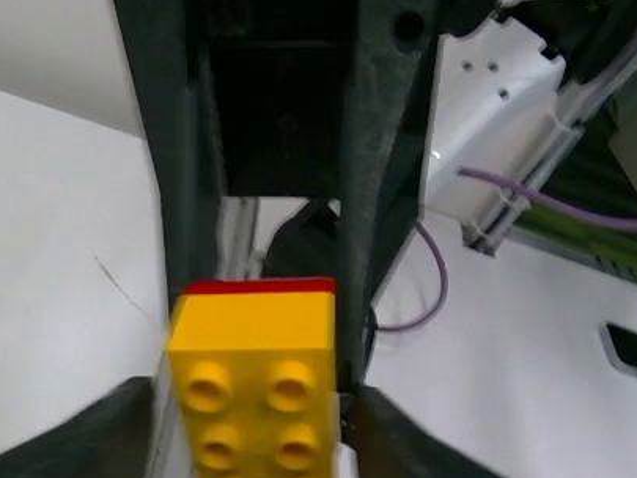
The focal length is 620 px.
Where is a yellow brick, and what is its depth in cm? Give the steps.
Location: (250, 354)
Edge pixels: (185, 429), (333, 425)
Span in the image = √((333 − 185)² + (429 − 425)²) = 148 px
Physical span ≈ 3.0 cm
Depth = focal length × physical span / span in the image = 620 × 3.0 / 148 = 12.6 cm
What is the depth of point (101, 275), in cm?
56.7
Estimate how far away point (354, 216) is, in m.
0.137
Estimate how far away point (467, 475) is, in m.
0.089
